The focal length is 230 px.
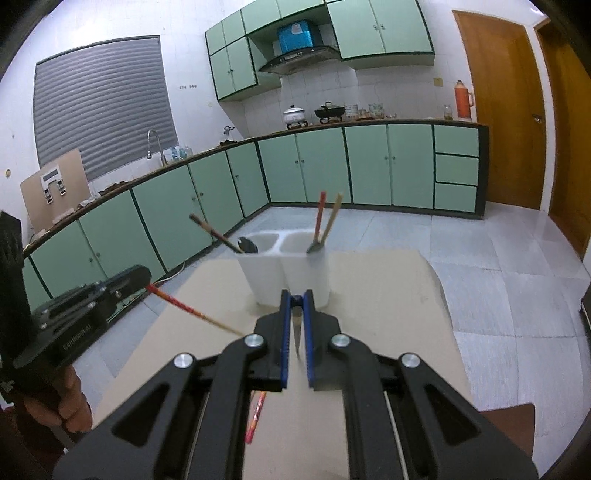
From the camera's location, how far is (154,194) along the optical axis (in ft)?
4.41

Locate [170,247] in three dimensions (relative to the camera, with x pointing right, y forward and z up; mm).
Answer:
(-945, 1507, -40)

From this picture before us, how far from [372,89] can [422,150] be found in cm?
89.6

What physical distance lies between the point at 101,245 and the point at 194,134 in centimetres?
156.7

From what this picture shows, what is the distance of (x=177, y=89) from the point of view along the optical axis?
174.6 cm

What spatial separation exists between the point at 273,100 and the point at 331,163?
49.10 inches

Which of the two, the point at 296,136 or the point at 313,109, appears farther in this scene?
the point at 313,109

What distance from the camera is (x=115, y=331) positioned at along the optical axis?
1.07m

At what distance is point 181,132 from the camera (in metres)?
1.94

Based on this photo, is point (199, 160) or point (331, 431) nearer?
point (331, 431)

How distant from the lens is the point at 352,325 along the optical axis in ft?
1.12

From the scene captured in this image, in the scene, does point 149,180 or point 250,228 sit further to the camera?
point 250,228

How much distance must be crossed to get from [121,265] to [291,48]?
2402 millimetres

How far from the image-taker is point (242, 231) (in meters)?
2.05

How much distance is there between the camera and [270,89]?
223.8 cm

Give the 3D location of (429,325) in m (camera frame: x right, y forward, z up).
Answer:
(0.211, 0.299, -0.133)

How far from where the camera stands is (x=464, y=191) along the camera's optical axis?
1.39 meters
